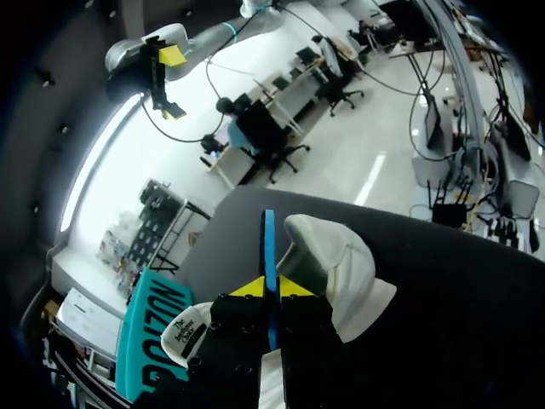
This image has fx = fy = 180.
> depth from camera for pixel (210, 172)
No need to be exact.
Looks like 277 cm.
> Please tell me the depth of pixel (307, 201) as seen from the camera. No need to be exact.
Estimated at 34 cm.
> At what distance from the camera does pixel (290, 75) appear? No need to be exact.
Approximately 285 cm.
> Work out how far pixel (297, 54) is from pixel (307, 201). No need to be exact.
The distance is about 421 cm.
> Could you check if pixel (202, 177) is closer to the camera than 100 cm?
No
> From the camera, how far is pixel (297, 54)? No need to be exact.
Estimated at 283 cm.
